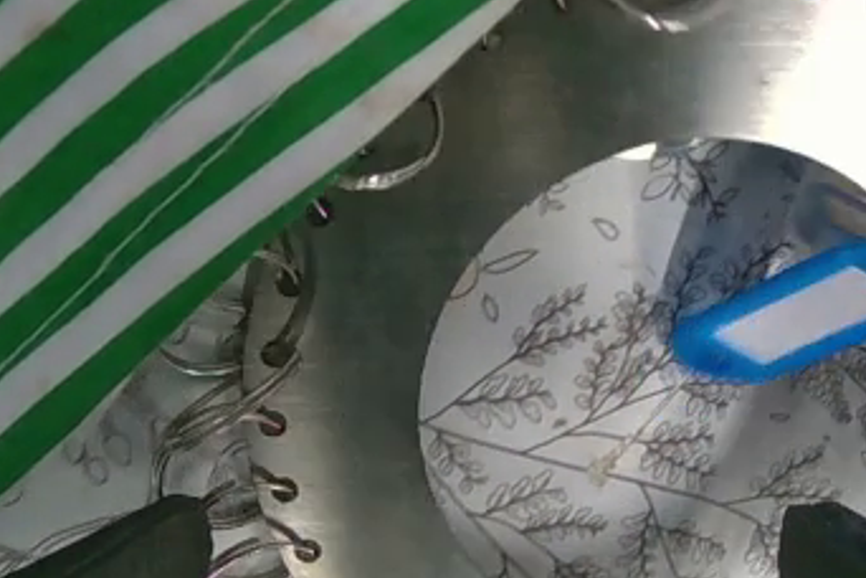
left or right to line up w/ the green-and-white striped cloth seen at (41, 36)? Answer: Left
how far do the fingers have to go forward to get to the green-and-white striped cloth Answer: 12 mm
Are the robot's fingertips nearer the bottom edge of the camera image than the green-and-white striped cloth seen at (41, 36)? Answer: Yes
